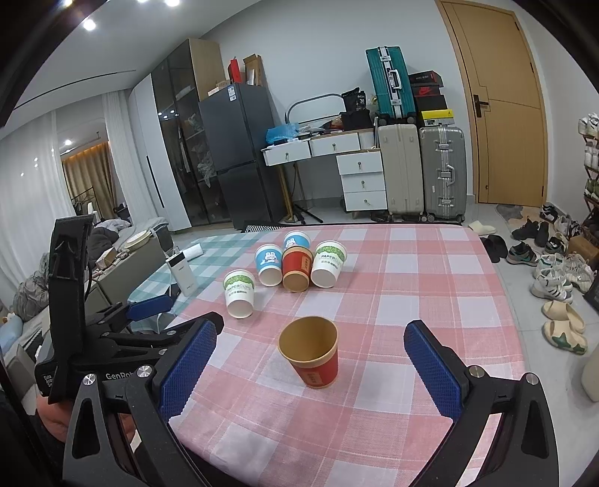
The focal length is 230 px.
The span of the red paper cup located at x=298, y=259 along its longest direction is 10.5 centimeters.
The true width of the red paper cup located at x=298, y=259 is 6.4 centimeters.
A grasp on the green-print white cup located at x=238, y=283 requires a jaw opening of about 6.2 centimeters.
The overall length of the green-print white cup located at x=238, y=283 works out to 10.7 centimeters.
